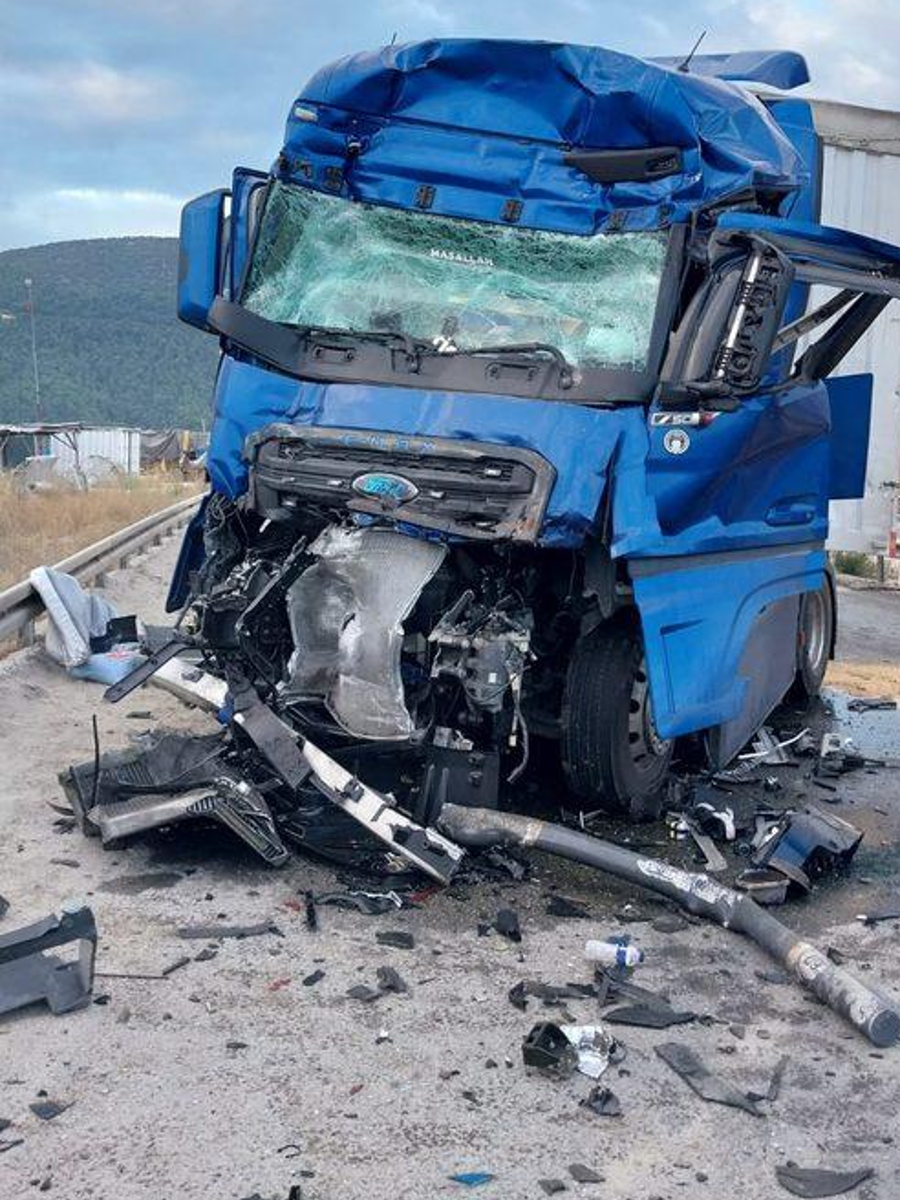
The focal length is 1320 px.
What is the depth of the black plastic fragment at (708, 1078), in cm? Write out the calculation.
Edge pixels: (659, 1044), (754, 1116)
True size ≈ 31.5 cm
Size in pixels = √((754 - 659)² + (1116 - 1044)²) = 119 px
Depth = focal length × true size / size in pixels = 1320 × 31.5 / 119 = 349.4 cm
